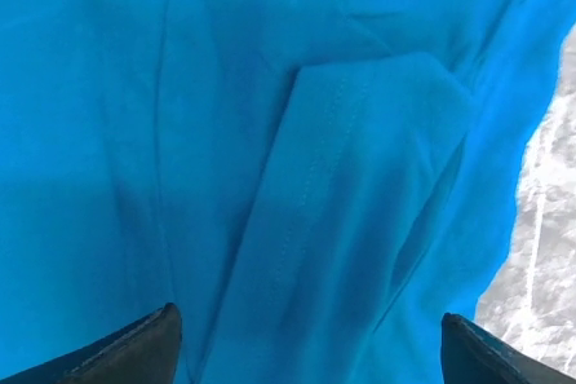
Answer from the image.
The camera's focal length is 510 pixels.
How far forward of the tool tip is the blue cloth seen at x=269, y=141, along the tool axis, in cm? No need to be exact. 6
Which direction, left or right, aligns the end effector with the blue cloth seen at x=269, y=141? left
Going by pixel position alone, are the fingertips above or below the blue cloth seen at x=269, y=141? below
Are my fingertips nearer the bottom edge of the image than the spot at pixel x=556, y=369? no
